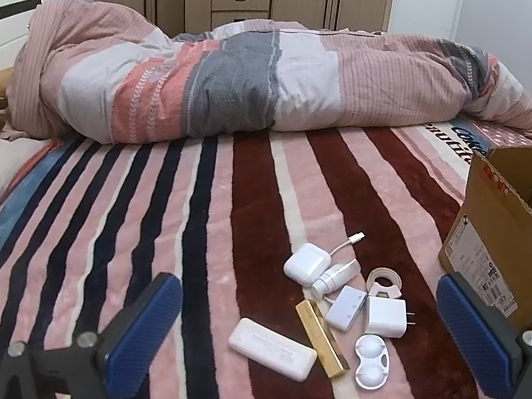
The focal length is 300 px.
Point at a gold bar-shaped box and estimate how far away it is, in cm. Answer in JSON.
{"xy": [322, 337], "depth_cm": 27.9}
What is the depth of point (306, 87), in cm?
59.6
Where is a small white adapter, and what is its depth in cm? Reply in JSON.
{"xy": [347, 307], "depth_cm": 30.7}
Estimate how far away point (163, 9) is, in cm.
162.2
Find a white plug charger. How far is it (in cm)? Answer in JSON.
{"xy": [386, 317], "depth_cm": 28.7}
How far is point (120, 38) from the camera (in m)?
0.707
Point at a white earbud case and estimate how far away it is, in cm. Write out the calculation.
Location: (307, 264)
Endpoints: (295, 251), (320, 276)
Span in the image = √((320 − 295)² + (276 − 251)²) = 35 px
Real span ≈ 4.2 cm
Depth = focal length × real span ÷ span in the image = 300 × 4.2 ÷ 35 = 36.0 cm
